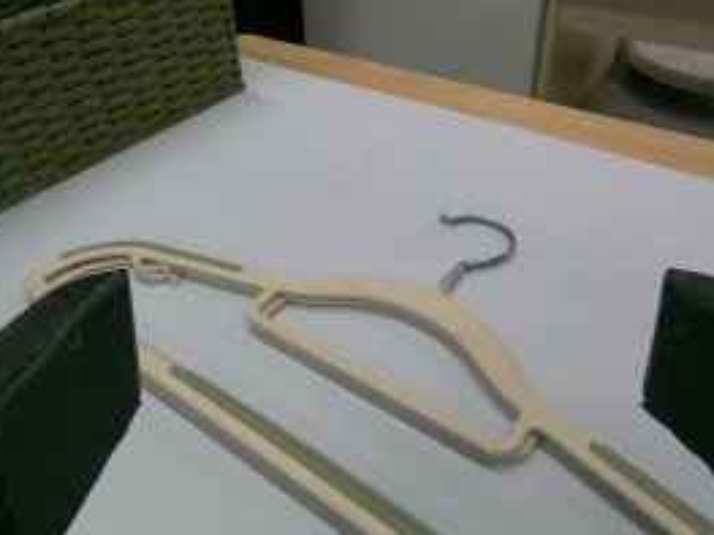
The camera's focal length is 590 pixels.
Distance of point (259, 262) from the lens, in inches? 14.1
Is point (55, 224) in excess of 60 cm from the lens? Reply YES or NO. NO
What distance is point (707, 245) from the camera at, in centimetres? 34.6
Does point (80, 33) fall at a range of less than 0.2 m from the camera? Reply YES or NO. NO
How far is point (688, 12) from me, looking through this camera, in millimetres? 1280
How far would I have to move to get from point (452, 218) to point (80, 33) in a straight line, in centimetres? 29.7
